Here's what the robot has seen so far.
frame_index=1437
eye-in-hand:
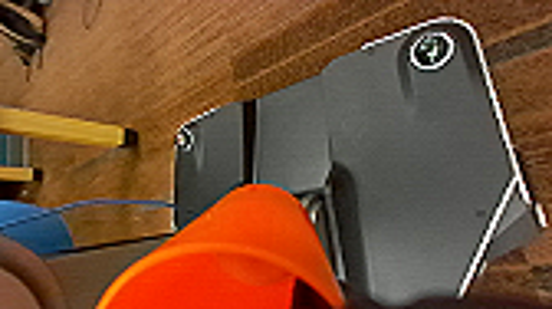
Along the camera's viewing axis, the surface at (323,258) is 12 cm out.
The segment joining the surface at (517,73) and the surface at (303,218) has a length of 66 cm.
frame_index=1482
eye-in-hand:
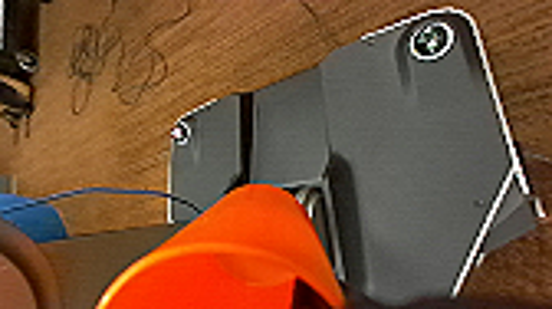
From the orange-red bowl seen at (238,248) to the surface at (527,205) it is 41 cm.
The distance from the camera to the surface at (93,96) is 136 cm.
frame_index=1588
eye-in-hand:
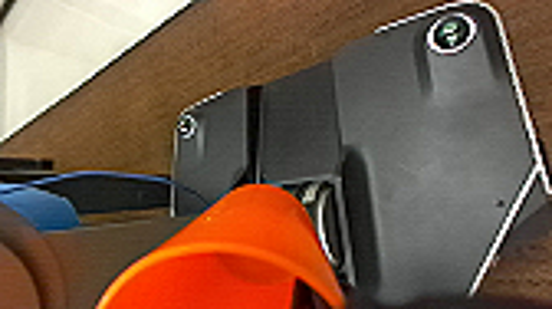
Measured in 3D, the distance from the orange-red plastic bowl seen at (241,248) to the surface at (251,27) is 85 cm.
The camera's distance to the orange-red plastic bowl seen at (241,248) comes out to 9 cm.
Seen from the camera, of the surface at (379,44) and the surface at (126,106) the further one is the surface at (126,106).
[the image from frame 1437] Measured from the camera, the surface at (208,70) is 110 cm away.
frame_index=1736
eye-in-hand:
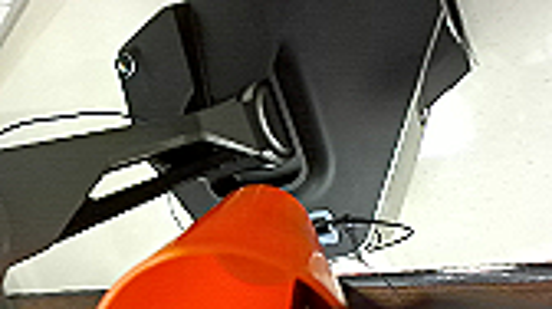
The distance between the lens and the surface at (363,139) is 42 cm.
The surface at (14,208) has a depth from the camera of 20 cm.
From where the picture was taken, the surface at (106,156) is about 25 cm away.
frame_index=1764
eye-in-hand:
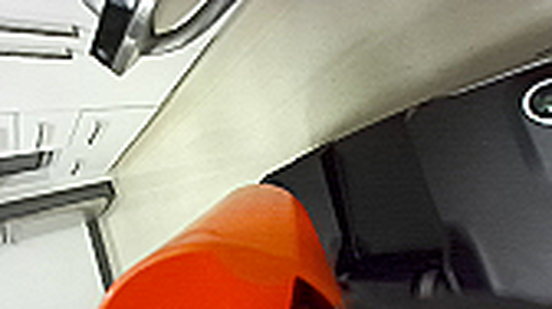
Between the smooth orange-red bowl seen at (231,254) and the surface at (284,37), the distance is 98 cm.
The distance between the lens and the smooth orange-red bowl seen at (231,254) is 13 cm.
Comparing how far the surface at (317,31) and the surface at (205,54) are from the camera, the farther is the surface at (205,54).
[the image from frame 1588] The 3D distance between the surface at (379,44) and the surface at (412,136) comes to 16 cm.
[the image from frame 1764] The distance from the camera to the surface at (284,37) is 100 cm.
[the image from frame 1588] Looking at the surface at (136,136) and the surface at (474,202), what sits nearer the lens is the surface at (474,202).
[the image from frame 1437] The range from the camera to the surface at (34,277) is 22 cm.
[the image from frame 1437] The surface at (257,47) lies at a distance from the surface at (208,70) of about 23 cm.
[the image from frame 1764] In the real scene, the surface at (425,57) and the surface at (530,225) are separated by 48 cm, point to point.
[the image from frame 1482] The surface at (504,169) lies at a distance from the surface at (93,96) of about 152 cm.
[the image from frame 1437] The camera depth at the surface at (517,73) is 59 cm.
